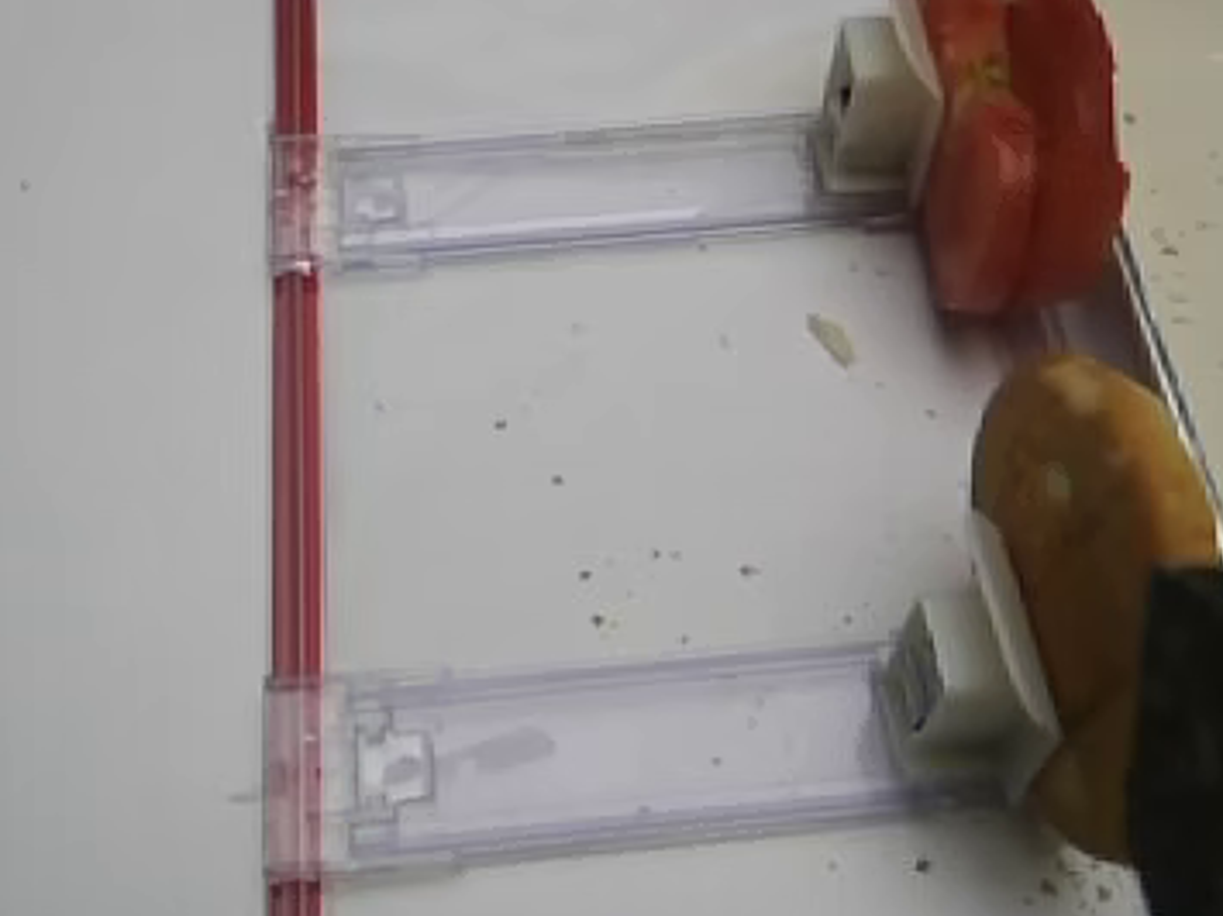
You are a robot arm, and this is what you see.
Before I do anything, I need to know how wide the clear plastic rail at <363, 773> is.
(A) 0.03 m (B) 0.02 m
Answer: A
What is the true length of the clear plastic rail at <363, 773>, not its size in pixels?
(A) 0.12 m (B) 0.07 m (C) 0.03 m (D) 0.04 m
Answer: A
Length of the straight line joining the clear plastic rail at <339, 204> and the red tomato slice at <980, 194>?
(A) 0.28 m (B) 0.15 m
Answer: B
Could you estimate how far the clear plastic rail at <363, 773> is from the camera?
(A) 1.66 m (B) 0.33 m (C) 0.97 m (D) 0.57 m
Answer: B
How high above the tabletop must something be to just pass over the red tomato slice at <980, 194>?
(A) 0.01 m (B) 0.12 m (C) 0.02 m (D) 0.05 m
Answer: D
